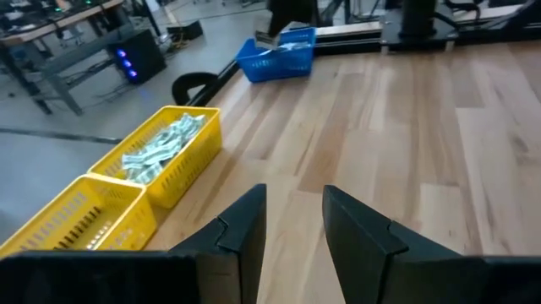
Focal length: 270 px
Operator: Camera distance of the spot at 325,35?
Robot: 62.2 centimetres
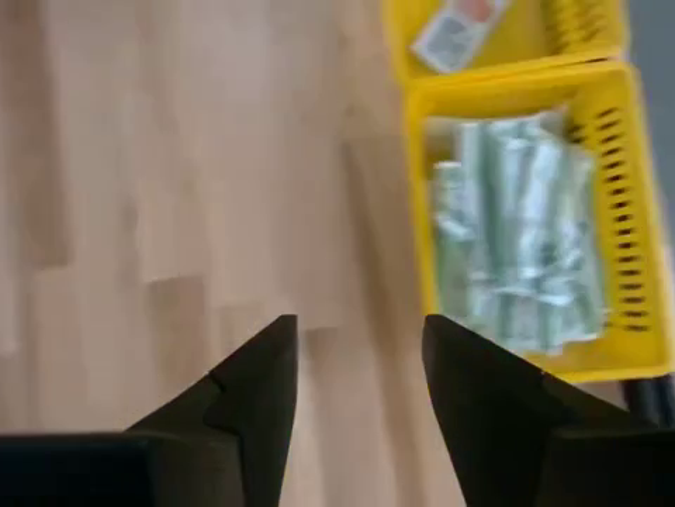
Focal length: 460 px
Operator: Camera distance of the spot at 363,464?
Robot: 27.1 centimetres
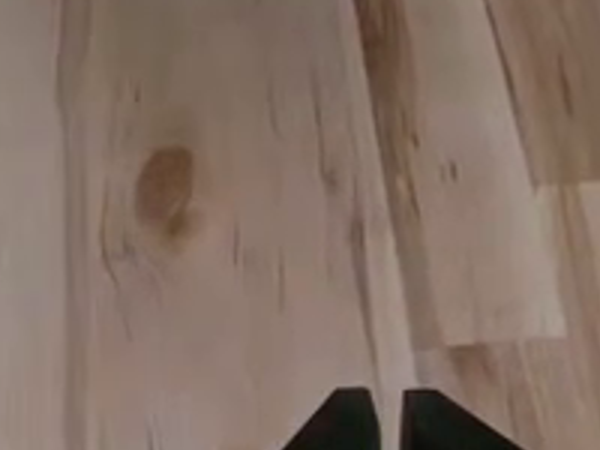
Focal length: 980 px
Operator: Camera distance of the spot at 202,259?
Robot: 27.7 centimetres
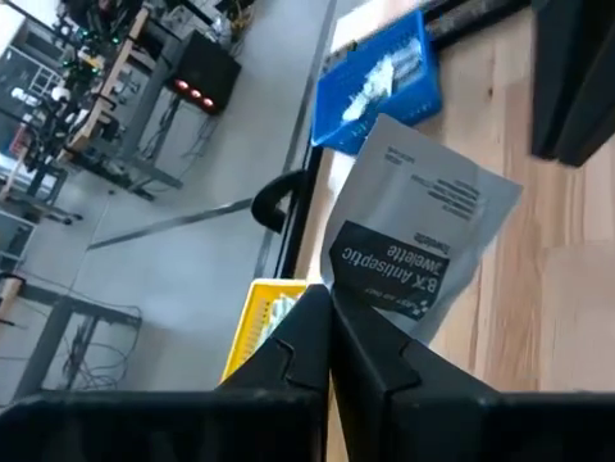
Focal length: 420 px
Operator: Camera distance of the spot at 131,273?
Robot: 332.5 centimetres
